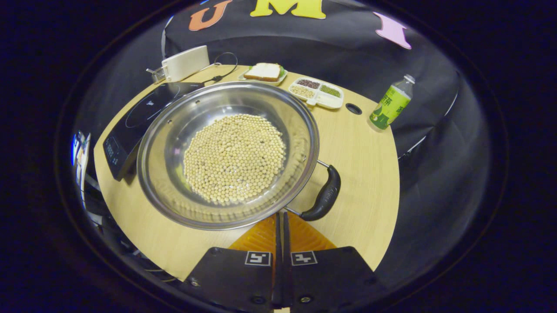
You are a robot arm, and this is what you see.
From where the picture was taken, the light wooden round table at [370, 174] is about 24 cm away.
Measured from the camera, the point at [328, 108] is 35 cm away.
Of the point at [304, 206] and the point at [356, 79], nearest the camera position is the point at [304, 206].
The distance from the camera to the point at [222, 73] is 44 cm.
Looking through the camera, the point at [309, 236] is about 9 cm away.
